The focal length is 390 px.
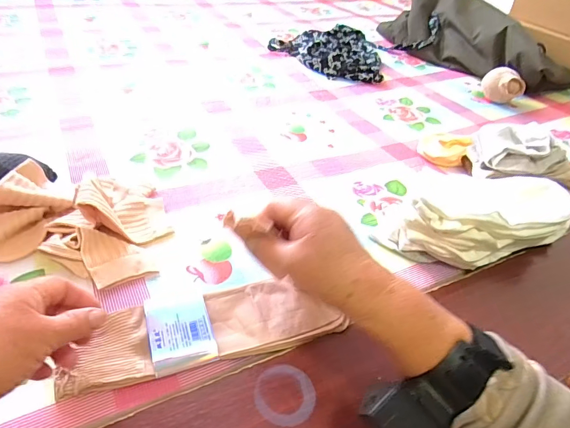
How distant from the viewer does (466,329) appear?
279 mm

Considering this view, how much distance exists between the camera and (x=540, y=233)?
1.528 ft

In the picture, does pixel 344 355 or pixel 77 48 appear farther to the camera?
pixel 77 48

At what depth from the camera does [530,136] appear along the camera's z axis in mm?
565

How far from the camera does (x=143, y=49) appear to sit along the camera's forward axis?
3.073 ft

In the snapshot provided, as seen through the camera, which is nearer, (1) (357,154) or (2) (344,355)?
(2) (344,355)

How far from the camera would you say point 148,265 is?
42.0 centimetres

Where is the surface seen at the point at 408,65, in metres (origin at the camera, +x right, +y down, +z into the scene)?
(0.324, -0.392, 1.043)

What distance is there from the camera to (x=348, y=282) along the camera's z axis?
27.6cm

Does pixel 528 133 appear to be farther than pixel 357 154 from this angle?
No

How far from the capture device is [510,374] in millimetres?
257

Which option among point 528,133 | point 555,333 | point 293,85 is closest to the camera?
point 555,333

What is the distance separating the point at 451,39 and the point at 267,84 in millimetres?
521

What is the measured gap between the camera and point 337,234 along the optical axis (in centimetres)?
28.8

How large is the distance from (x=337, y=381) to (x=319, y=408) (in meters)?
0.03

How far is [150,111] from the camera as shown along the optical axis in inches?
27.54

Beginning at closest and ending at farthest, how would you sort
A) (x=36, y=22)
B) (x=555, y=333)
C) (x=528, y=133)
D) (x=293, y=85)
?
(x=555, y=333)
(x=528, y=133)
(x=293, y=85)
(x=36, y=22)

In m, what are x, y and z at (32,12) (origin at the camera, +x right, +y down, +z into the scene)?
(-0.694, -0.552, 1.064)

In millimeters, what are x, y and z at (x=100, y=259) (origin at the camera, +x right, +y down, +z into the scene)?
(-192, 48, 406)

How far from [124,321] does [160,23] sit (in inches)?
38.70

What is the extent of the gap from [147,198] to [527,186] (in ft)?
1.56

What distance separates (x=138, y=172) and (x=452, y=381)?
459mm

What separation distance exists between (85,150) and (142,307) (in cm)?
32.6
